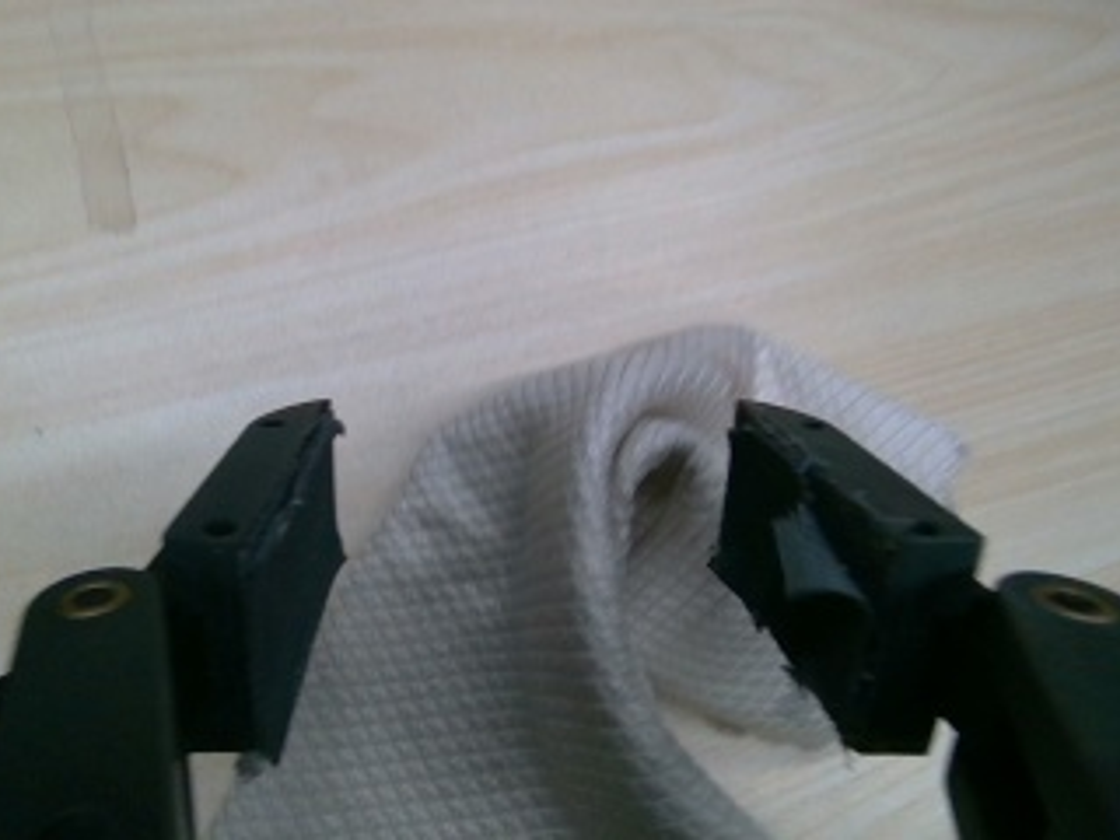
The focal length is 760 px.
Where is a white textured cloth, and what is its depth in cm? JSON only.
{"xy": [533, 614], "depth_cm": 12.5}
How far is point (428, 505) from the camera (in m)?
0.139
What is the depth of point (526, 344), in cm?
15.5
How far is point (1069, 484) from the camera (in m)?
0.161
